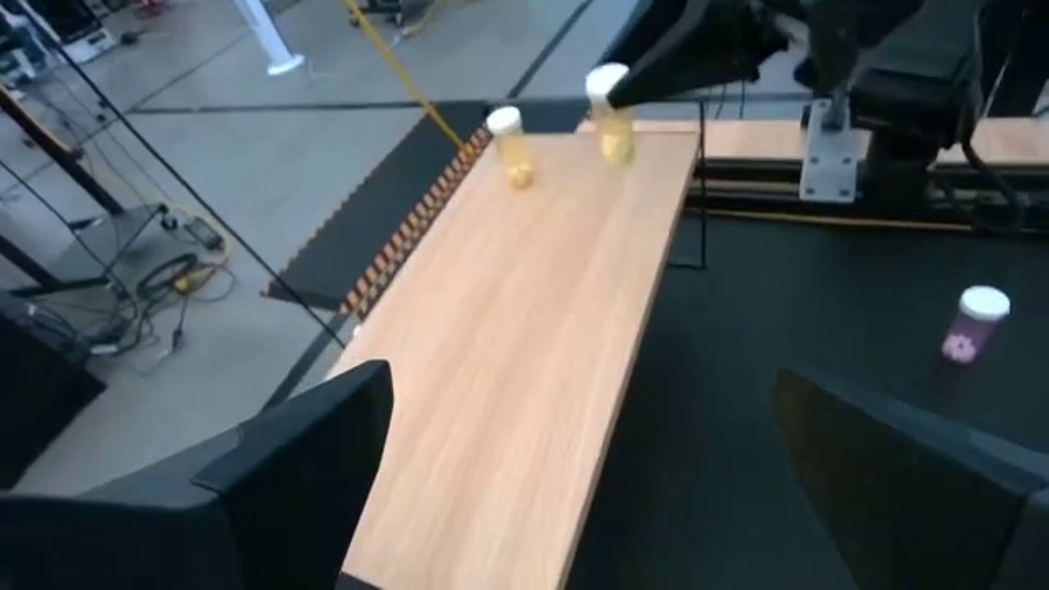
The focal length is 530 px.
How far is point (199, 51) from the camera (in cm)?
462.6
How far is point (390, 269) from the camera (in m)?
2.044
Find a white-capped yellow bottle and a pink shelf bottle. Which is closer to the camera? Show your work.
White-capped yellow bottle: pixel (504, 120), depth ≈ 41.3 cm
Pink shelf bottle: pixel (985, 302), depth ≈ 37.0 cm
Compare the depths: 37.0 < 41.3
Closer to the camera: pink shelf bottle
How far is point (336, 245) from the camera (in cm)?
227.3
